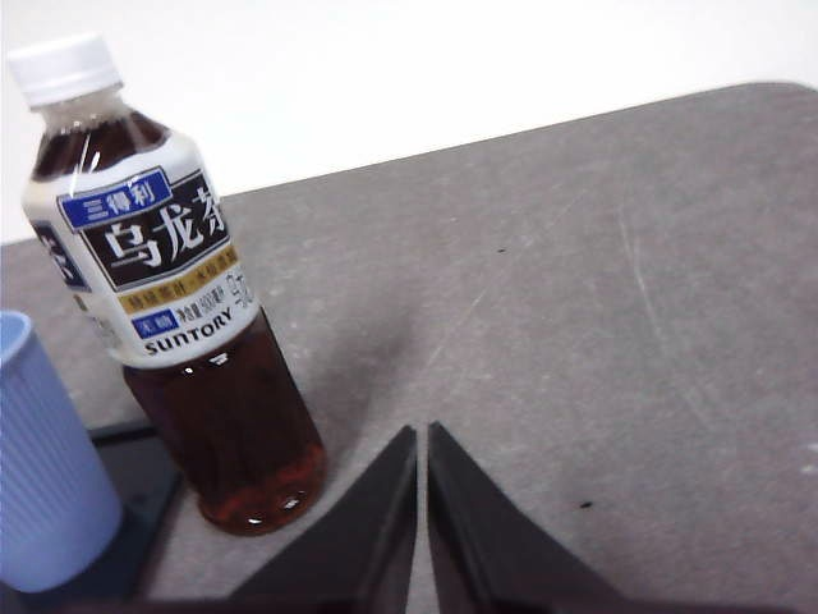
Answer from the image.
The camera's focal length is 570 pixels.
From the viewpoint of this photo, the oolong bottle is 205 mm away.
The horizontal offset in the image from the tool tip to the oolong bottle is 86 mm to the left.
